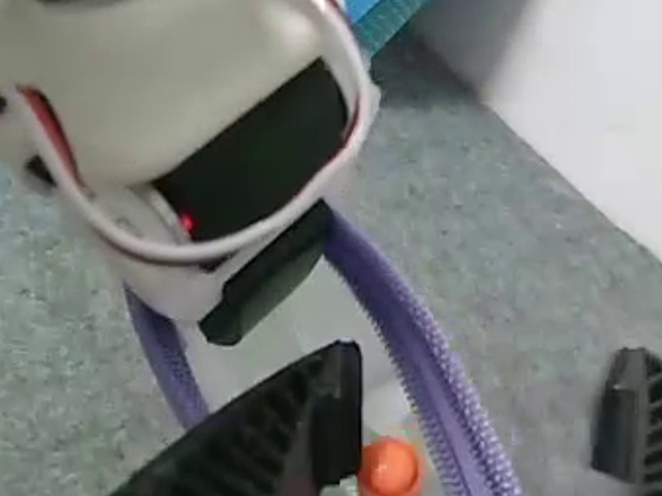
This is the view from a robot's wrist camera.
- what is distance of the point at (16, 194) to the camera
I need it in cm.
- 41.9 cm
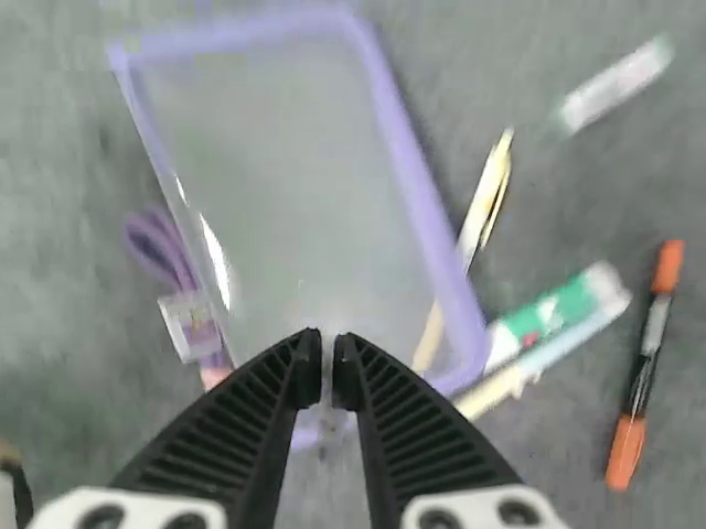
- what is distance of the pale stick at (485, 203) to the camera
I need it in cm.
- 26.6 cm
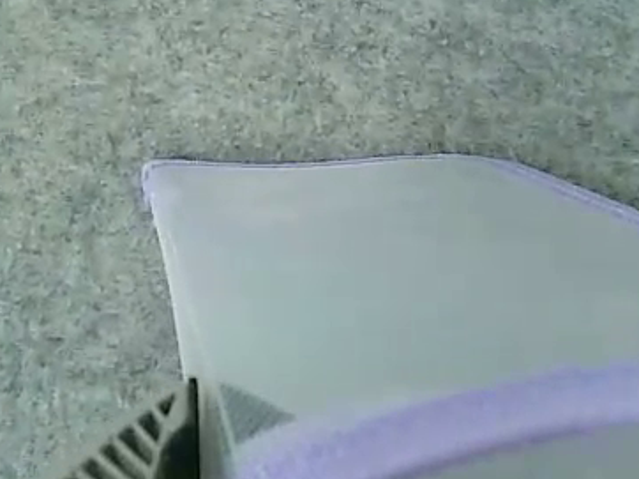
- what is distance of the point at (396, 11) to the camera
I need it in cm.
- 31.7 cm
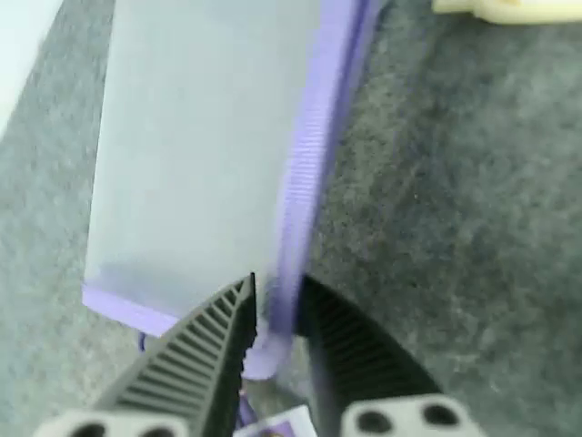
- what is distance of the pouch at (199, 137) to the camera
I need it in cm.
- 18.1 cm
